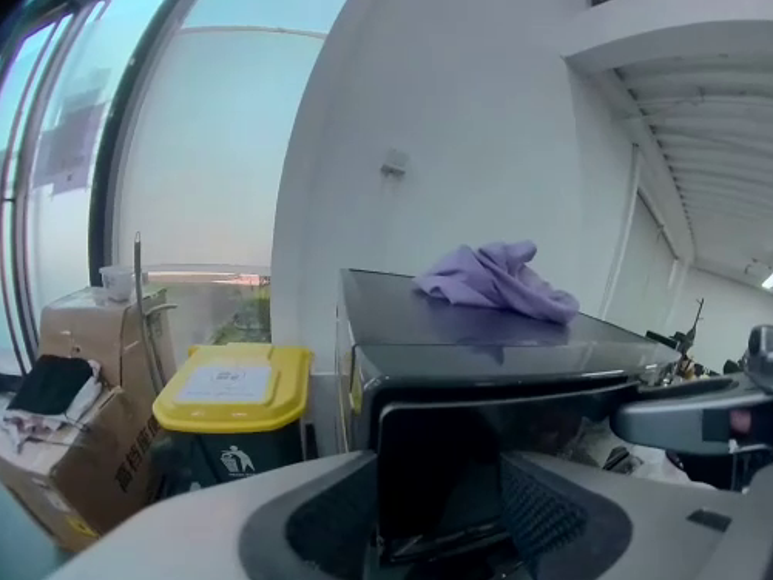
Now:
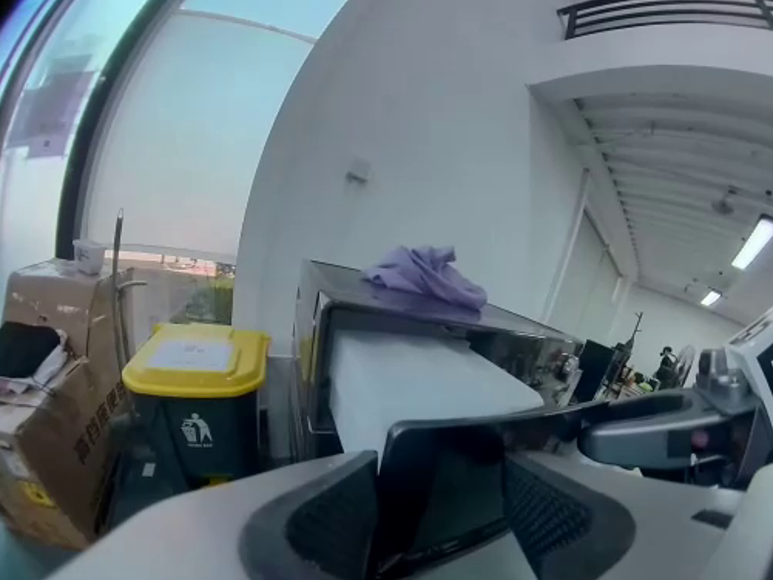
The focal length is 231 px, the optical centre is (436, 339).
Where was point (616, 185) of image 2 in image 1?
[667, 160]
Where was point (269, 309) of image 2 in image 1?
[310, 322]
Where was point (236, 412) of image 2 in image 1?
[278, 443]
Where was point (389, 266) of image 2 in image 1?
[449, 273]
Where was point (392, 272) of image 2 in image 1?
[455, 281]
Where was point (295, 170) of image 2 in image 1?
[324, 170]
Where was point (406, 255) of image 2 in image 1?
[472, 257]
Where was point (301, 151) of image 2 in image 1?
[328, 149]
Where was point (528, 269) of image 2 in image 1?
[585, 258]
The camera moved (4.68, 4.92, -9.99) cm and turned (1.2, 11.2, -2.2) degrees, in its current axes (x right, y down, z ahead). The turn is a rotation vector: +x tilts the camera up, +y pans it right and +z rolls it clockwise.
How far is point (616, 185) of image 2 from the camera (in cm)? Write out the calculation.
Match in image 1: (667, 160)
Lens distortion: too large to triangulate
Depth ≈ 201.4 cm
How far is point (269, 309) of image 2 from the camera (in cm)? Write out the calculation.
Match in image 1: (310, 322)
Lens distortion: too large to triangulate
Depth ≈ 76.9 cm
